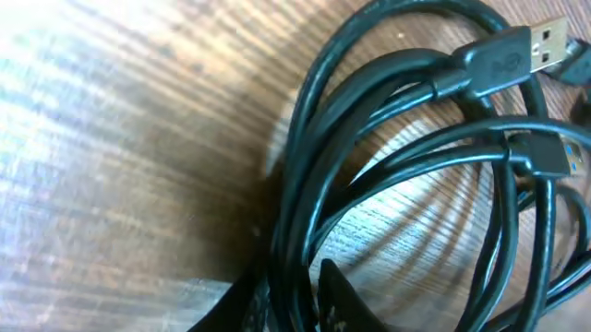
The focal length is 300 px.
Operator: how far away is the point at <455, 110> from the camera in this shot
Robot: About 4.3 in
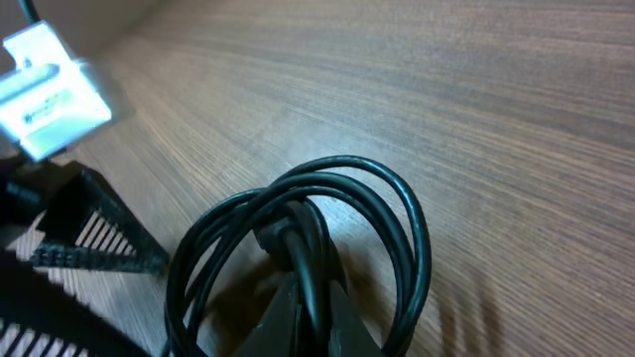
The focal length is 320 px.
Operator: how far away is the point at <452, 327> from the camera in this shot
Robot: About 5.2 in
